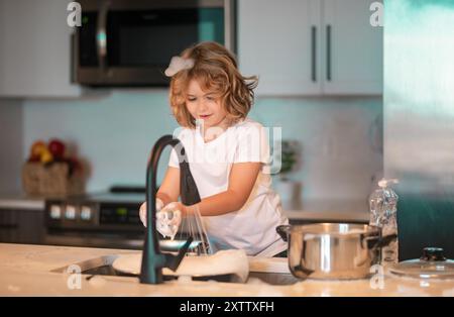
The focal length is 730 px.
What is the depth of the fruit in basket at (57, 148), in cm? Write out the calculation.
Opposite edges: (56, 138), (56, 158)
True span ≈ 10.4 cm
Span in the image = 158 - 138 = 20 px
Distance = focal length * true span / span in the image = 730 * 10.4 / 20 = 379.6 cm
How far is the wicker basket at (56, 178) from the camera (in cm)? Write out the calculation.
Opposite edges: (21, 180), (84, 180)
True span ≈ 32.0 cm
Span in the image = 84 - 21 = 63 px
Distance = focal length * true span / span in the image = 730 * 32.0 / 63 = 370.8 cm
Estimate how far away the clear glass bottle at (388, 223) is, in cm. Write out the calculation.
Opposite edges: (383, 178), (383, 263)
True span ≈ 21.2 cm
Span in the image = 263 - 178 = 85 px
Distance = focal length * true span / span in the image = 730 * 21.2 / 85 = 182.1 cm
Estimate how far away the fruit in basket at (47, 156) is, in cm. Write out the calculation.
Opposite edges: (47, 147), (47, 163)
True span ≈ 8.0 cm
Span in the image = 163 - 147 = 16 px
Distance = focal length * true span / span in the image = 730 * 8.0 / 16 = 365.0 cm
